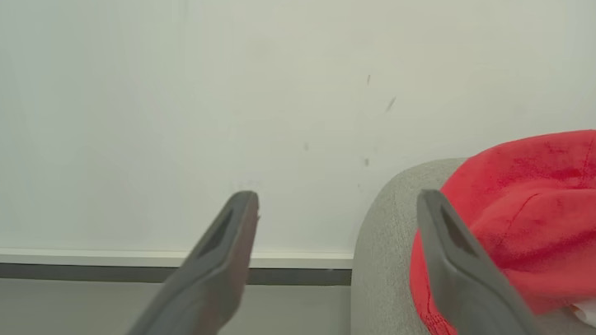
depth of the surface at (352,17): 0.510 m.
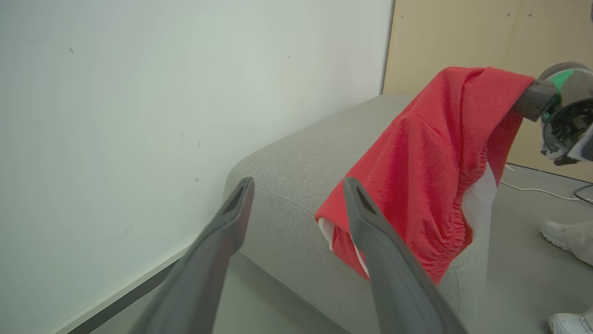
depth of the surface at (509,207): 0.966 m.
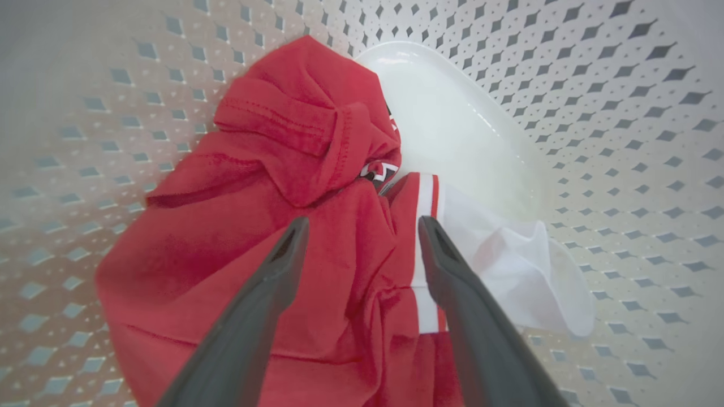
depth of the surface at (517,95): 0.168 m.
